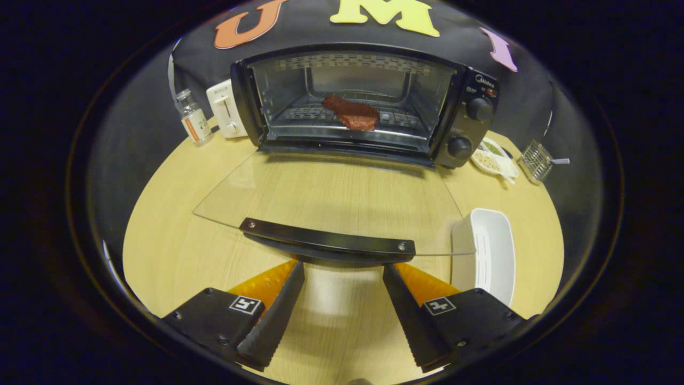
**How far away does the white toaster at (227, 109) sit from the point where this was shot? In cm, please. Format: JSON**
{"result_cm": 23.8}

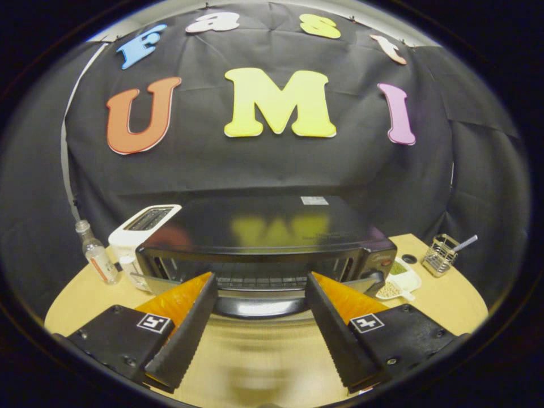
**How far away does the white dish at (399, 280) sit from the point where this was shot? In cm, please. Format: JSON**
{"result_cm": 32.7}

